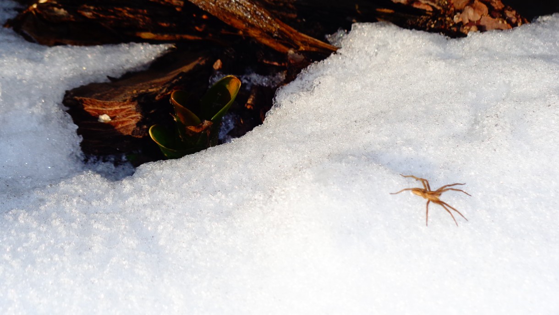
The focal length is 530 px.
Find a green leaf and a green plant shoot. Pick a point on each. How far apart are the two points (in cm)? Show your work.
Green leaf: pixel (170, 143), depth: about 17.9 cm
Green plant shoot: pixel (196, 122), depth: about 17.2 cm
Gap across the image: about 1.2 cm
Depth gap = 17.9 - 17.2 = 0.7 cm
Straight-line distance = sqrt(gap across the image^2 + depth gap^2) = sqrt(1.2^2 + 0.7^2) = 1.4 cm
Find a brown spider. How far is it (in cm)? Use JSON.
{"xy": [433, 195], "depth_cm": 14.3}
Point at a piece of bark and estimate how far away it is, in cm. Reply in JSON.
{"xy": [134, 103], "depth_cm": 18.0}
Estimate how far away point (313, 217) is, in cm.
14.4
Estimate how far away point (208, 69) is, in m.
0.194
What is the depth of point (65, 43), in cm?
19.4
